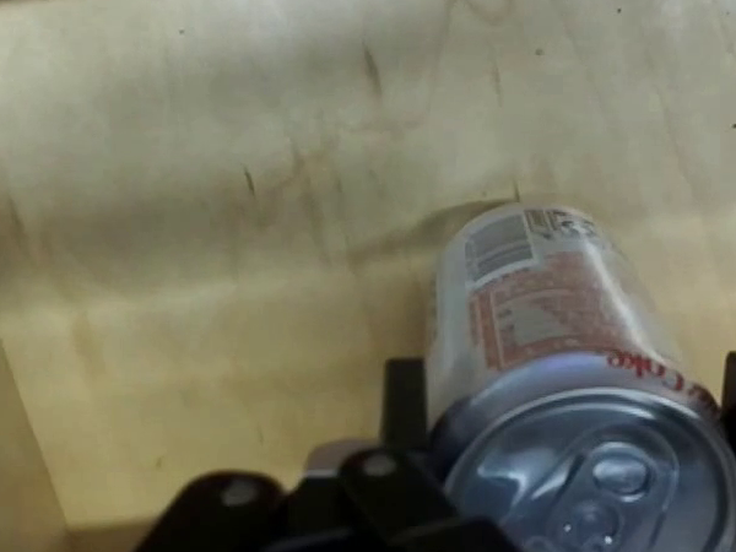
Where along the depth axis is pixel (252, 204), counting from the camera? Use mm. 257 mm
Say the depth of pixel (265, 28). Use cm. 24.1 cm
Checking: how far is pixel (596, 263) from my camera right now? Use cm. 19.4 cm
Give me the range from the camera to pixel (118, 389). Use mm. 279 mm
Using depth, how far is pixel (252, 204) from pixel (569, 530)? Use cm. 14.0 cm
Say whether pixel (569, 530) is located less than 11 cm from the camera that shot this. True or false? False
